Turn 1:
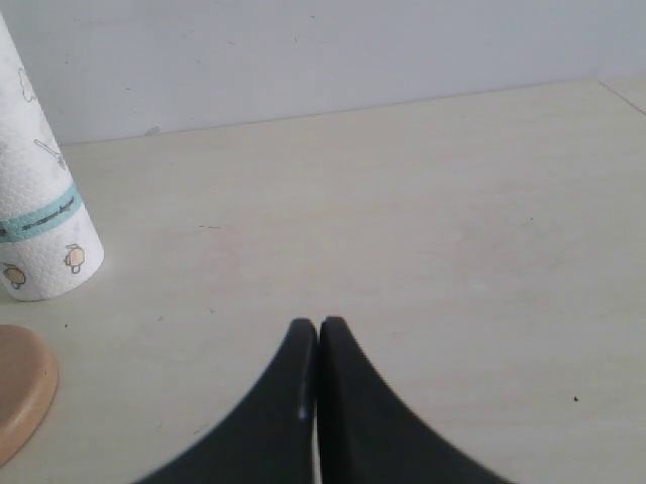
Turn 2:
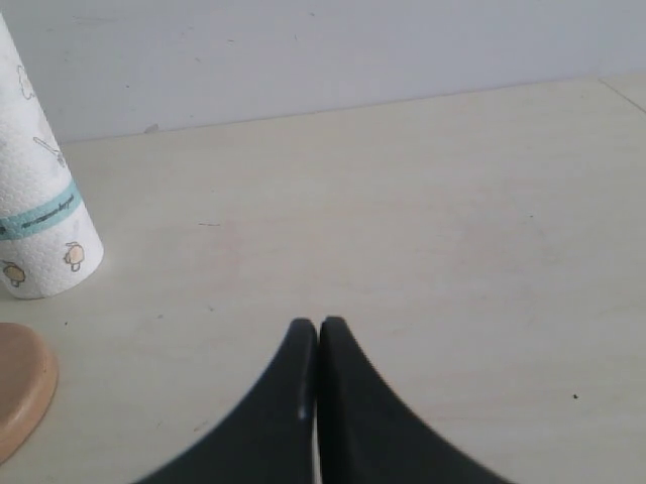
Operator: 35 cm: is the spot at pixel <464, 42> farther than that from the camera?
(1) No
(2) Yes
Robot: (2) Yes
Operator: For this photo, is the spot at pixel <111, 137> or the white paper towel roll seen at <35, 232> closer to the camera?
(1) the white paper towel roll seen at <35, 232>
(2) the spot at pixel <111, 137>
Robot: (1) the white paper towel roll seen at <35, 232>
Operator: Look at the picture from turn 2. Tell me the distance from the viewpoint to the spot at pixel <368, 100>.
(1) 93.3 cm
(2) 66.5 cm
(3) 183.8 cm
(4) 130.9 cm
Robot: (2) 66.5 cm
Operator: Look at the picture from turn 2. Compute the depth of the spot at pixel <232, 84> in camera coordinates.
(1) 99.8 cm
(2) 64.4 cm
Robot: (2) 64.4 cm
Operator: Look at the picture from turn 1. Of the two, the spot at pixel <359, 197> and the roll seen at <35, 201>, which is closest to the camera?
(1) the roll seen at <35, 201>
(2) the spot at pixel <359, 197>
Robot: (1) the roll seen at <35, 201>
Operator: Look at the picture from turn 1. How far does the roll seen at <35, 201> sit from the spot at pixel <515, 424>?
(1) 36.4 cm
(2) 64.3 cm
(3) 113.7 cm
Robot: (1) 36.4 cm
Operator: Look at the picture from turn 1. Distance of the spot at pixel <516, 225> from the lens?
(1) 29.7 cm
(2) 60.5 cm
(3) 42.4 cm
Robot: (3) 42.4 cm
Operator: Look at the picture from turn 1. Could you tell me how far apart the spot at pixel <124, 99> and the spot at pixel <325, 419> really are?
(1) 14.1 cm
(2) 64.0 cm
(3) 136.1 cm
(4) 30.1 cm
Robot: (2) 64.0 cm
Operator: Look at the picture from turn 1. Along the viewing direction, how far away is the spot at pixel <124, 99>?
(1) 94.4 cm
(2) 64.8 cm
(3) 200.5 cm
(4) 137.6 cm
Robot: (2) 64.8 cm
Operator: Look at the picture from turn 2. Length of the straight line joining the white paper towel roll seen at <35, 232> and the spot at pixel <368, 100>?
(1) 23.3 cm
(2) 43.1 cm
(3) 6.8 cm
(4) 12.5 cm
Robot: (2) 43.1 cm
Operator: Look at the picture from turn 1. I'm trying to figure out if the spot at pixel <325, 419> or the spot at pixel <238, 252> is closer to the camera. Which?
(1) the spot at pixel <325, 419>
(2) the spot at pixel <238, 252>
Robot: (1) the spot at pixel <325, 419>
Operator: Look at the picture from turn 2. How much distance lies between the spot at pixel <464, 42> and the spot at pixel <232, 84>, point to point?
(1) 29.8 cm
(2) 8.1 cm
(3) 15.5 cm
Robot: (1) 29.8 cm
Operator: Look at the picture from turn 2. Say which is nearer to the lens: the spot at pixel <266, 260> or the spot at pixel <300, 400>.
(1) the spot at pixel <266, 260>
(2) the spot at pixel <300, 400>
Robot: (2) the spot at pixel <300, 400>
